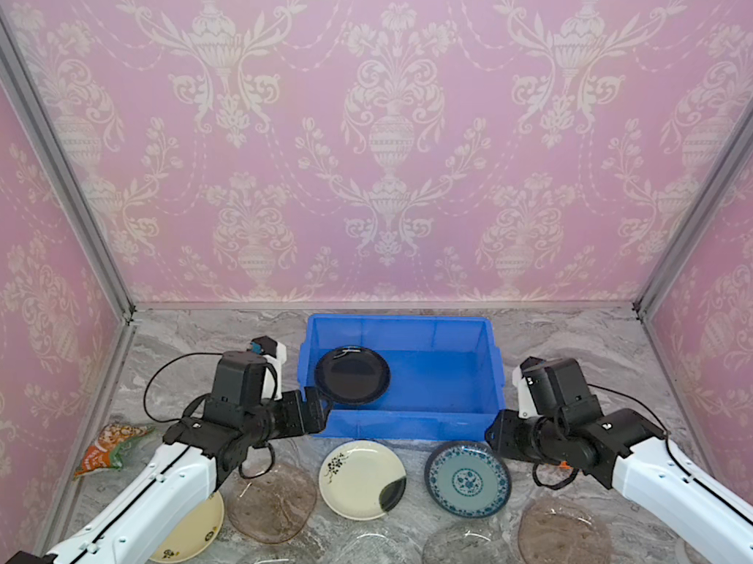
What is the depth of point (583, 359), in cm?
114.5
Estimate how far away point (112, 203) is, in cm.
107.0
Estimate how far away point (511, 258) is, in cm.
117.1
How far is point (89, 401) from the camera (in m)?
1.137
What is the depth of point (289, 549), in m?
0.888
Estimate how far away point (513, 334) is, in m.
1.192
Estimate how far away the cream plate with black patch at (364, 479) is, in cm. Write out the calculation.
Physical size: about 15.7 cm
Edges: (319, 479), (408, 479)
Apparent size = 408 - 319 = 89 px
Focal length: about 540 px
Distance = focal length * physical size / apparent size = 540 * 15.7 / 89 = 95.3 cm
